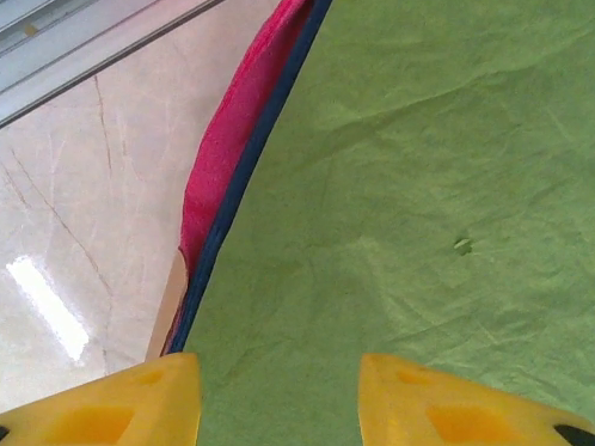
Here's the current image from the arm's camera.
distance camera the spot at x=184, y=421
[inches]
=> It's about 3 inches away.
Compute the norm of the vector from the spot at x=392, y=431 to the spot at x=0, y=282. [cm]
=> I get 16 centimetres.
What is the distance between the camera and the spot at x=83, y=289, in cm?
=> Somewhere near 18 centimetres.
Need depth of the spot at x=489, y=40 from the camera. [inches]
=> 5 inches from the camera.
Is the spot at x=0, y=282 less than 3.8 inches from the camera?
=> no
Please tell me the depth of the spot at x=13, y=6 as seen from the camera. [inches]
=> 7 inches.
